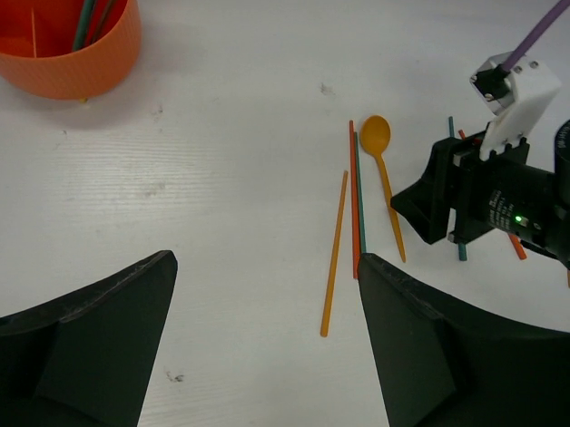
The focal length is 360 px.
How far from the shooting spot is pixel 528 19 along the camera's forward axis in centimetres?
52.8

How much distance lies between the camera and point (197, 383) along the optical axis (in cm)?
34.3

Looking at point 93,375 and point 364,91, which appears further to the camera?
point 364,91

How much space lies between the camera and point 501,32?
0.512 meters

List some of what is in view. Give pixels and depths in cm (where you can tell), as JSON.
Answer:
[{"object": "gold chopstick", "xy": [335, 253], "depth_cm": 39.7}, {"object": "orange-red cup", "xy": [65, 50]}]

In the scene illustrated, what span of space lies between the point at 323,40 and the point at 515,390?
45.2 cm

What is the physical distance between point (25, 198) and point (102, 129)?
0.098 m

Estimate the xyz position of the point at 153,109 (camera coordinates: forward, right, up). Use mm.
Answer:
(373, -139, 110)

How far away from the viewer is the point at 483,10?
0.509 metres

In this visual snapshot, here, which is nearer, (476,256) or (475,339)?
(475,339)

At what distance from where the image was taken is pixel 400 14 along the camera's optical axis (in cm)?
47.2

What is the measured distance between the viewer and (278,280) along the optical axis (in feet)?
1.241

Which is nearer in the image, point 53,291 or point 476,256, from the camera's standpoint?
point 53,291

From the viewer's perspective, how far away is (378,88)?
446 mm

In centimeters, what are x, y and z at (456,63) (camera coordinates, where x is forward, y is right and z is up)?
(48.2, 23.2, 20.3)

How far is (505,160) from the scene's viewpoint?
0.295 metres

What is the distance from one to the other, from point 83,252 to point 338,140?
0.975 ft

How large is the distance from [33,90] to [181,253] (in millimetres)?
199
